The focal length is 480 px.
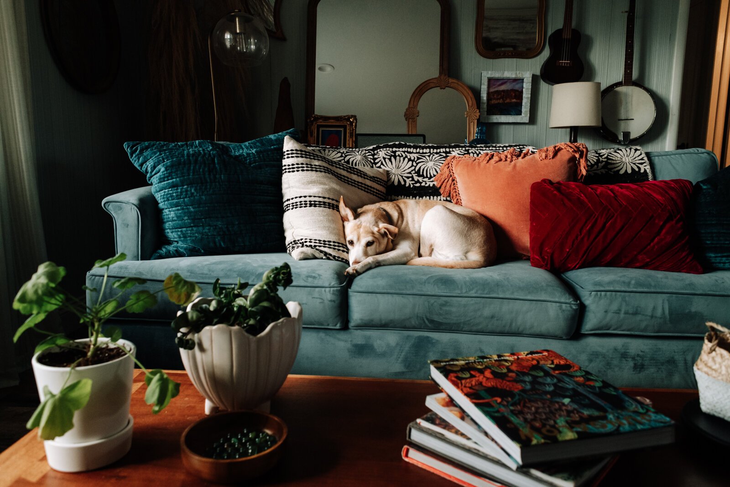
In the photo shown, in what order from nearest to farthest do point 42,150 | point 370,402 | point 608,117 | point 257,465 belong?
point 257,465
point 370,402
point 42,150
point 608,117

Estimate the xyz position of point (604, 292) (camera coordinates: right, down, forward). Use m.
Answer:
(0.78, 0.16, 1.56)

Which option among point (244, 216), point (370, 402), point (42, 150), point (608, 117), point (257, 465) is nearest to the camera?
point (257, 465)

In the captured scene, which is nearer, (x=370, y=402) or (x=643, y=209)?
(x=370, y=402)

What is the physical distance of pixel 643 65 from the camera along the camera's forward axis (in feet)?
12.6

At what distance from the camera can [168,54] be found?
10.1ft

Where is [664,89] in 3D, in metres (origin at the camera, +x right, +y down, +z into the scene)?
(2.42, -1.25, 3.85)

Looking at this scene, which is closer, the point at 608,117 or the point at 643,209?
the point at 643,209

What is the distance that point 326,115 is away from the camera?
380cm

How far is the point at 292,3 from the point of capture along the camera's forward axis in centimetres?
381

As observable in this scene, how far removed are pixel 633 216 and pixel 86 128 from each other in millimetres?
2924

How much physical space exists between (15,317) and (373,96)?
2.77 metres

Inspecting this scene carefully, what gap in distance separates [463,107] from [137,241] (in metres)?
2.81

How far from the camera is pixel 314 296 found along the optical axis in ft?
5.16

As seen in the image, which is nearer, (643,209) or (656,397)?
(656,397)

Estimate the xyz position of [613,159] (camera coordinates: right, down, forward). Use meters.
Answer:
(1.12, -0.38, 2.15)

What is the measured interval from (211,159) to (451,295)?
1.09 m

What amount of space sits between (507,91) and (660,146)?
1374 mm

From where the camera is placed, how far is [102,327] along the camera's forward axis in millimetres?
1655

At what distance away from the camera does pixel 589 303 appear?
156 cm

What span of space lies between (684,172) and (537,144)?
1904 millimetres

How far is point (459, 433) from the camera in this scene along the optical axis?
2.20 ft

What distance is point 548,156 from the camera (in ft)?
6.60
